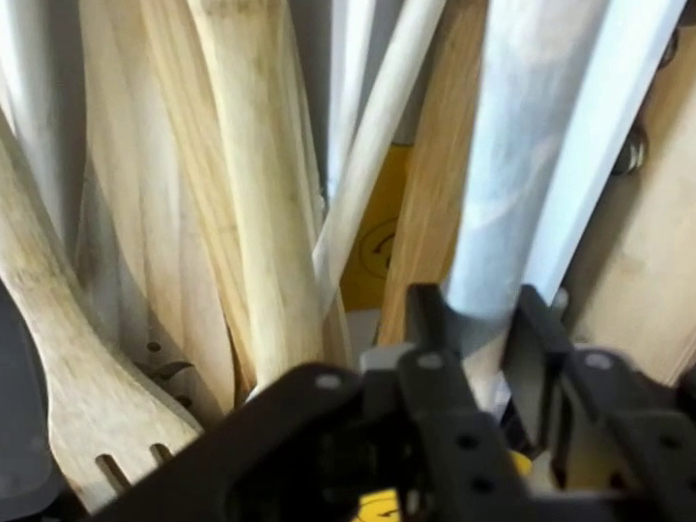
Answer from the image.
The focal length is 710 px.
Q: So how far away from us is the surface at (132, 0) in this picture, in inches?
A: approximately 7.6 in
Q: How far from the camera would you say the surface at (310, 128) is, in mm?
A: approximately 225 mm
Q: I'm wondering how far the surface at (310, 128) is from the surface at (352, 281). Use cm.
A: approximately 9.4 cm
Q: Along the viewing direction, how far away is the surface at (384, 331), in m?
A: approximately 0.280 m
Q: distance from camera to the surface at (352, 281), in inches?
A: approximately 11.9 in
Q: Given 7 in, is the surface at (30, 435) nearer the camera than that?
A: no
